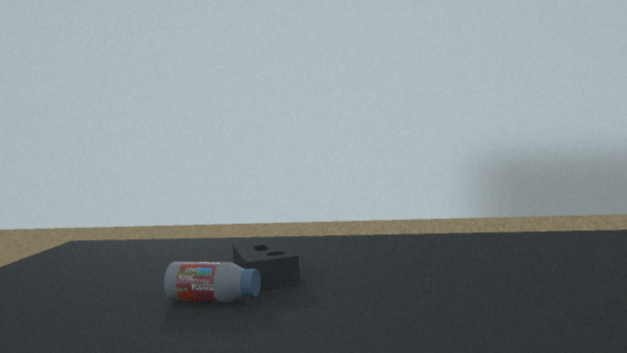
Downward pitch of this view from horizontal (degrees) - 6 degrees
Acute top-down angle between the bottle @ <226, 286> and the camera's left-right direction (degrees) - 16 degrees
